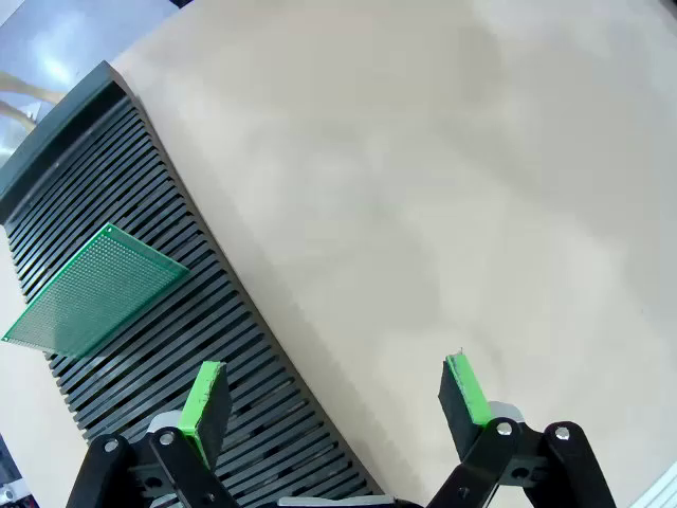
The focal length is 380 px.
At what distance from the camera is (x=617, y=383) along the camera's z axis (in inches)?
8.60

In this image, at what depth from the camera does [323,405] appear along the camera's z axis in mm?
239

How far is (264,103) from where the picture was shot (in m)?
0.271

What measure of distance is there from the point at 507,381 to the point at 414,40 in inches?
10.33

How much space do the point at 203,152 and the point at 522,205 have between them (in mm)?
234

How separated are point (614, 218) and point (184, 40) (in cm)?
38.9

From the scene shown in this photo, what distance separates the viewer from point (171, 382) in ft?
0.760

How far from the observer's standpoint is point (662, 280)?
22.3cm

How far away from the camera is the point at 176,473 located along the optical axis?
0.265 ft

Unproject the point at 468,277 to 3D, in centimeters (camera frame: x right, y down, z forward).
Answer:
(8.5, 1.2, 24.1)

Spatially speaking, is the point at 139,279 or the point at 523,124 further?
the point at 523,124

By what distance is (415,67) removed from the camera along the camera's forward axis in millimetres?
263

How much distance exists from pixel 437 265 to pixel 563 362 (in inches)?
4.48

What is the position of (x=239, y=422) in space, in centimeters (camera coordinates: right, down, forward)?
(-6.1, 10.2, 22.1)

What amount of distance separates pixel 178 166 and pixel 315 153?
108mm

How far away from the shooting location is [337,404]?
23.8 cm

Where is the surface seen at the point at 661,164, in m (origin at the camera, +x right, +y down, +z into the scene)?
(0.274, -0.081, 0.233)

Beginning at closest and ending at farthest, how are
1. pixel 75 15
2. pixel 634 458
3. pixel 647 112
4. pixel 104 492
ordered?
pixel 104 492 < pixel 634 458 < pixel 647 112 < pixel 75 15

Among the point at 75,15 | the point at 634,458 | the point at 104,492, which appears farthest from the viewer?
the point at 75,15

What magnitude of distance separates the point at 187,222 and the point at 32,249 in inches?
6.39

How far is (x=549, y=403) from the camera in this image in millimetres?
223

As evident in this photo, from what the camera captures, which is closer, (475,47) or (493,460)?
(493,460)

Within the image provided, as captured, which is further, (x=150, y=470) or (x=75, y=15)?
(x=75, y=15)
